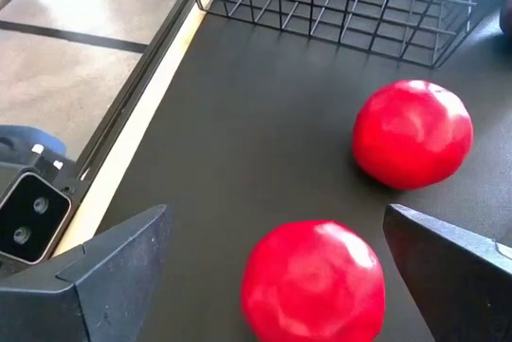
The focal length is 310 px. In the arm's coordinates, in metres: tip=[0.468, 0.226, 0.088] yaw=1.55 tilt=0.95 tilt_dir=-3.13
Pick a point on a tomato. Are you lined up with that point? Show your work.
Tomato: at (314, 279)
Spot straight below the gripper: (284, 257)
Offset right in the image ≈ 0.012 m
Offset up in the image ≈ -0.011 m
Image right, in the arm's axes = (cos(yaw), sin(yaw)) = (cos(1.55), sin(1.55)) = (0.021, 1.000)
Image up, in the arm's axes = (-sin(yaw), cos(yaw)) = (-1.000, 0.021)
Move = offset right × image right + offset up × image up = 0.012 × (0.021, 1.000) + (-0.011) × (-1.000, 0.021) = (0.011, 0.012) m
New position = tip + move = (0.468, 0.226) + (0.011, 0.012) = (0.479, 0.238) m
Length of the move = √(0.011² + 0.012²) = 0.016 m
Lined up (within 0.02 m)? 0.016 < 0.02, so yes
